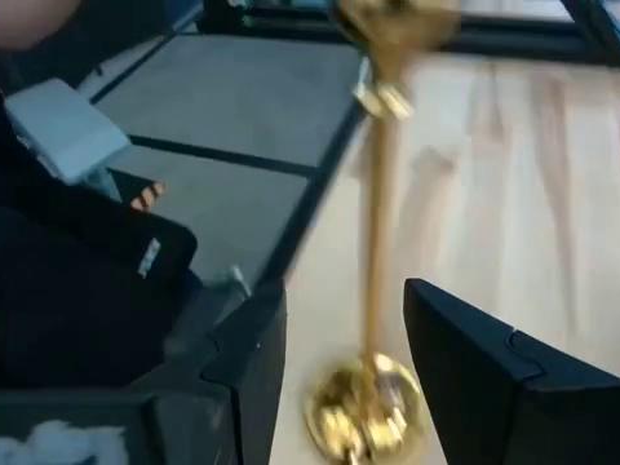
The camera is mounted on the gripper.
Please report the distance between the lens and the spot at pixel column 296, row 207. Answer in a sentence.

It's 34.5 cm away.

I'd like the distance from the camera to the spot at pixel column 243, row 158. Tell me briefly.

40.2 cm, roughly.

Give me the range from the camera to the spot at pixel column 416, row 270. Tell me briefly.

Estimated at 29.4 cm.

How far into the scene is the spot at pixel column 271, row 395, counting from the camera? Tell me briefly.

About 8.4 cm.

